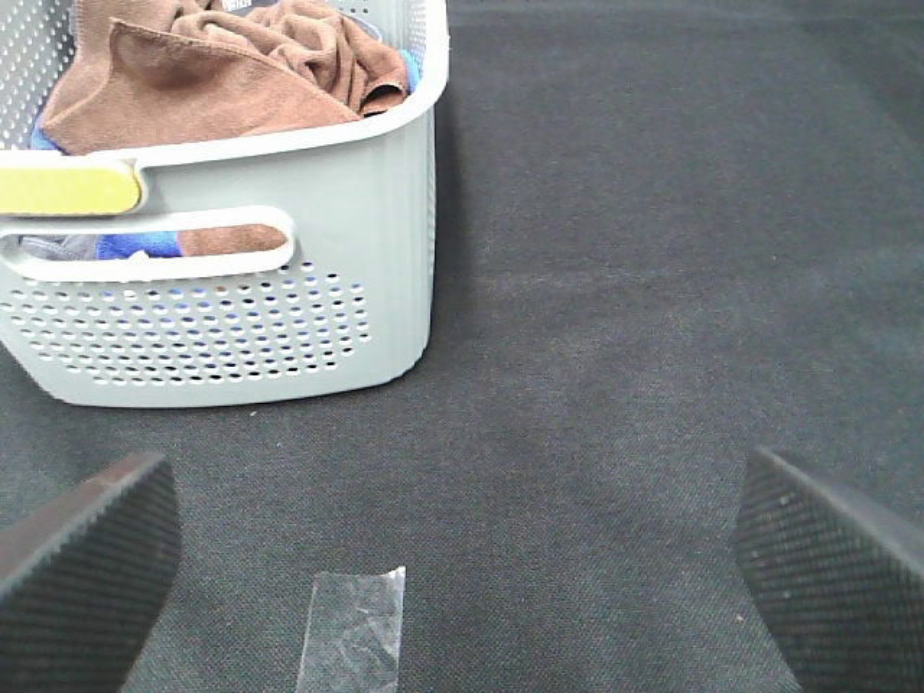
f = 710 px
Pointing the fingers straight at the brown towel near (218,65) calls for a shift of 14.7 cm to the left and 5.9 cm up.
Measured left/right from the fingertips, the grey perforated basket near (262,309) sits 9.1 cm to the left.
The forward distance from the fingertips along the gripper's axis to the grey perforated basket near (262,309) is 22.0 cm.
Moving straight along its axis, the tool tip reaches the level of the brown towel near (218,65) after 38.3 cm.
